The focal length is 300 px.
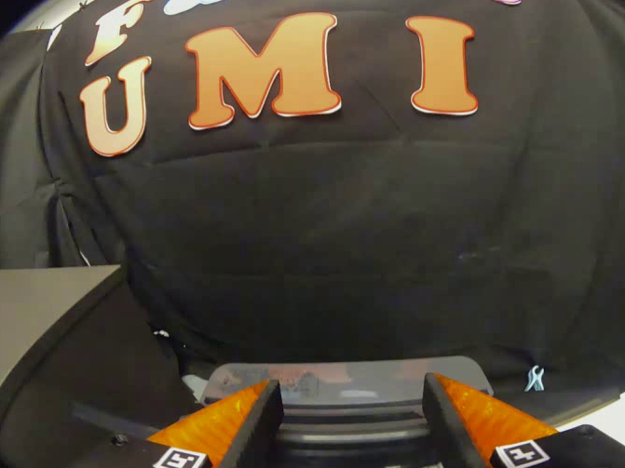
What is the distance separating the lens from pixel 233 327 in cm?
101.8

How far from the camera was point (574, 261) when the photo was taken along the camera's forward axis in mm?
683

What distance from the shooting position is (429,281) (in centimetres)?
81.4

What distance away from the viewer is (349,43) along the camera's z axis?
57.8 cm

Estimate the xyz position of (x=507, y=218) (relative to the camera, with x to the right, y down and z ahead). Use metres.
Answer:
(0.528, -0.061, 0.699)

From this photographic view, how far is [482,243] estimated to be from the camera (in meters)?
0.742

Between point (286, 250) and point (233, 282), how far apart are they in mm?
229

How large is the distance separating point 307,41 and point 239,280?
0.804 metres

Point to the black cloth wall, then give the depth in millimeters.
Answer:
(400, 223), 761 millimeters

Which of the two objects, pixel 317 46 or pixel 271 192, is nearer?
pixel 317 46

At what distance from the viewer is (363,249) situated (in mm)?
807

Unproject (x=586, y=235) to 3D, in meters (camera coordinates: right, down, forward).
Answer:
(0.848, -0.017, 0.645)

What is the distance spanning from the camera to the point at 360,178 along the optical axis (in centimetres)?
72.9

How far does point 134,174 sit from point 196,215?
26.3 cm

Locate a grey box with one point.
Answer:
[18,330]

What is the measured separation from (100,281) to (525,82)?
98.1cm

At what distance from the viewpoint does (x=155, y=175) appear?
2.572 feet

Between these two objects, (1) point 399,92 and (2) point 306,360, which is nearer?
(1) point 399,92

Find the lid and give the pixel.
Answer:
(348, 381)

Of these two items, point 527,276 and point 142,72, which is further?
point 527,276
